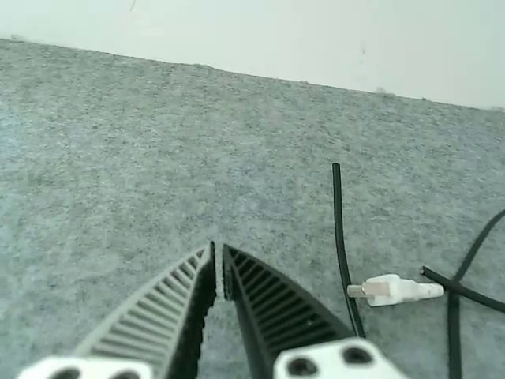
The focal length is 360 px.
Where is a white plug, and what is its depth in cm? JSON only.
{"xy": [384, 290], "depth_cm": 18.2}
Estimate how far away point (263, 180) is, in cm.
25.9
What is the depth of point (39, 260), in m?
0.194
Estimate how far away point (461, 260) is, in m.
0.225
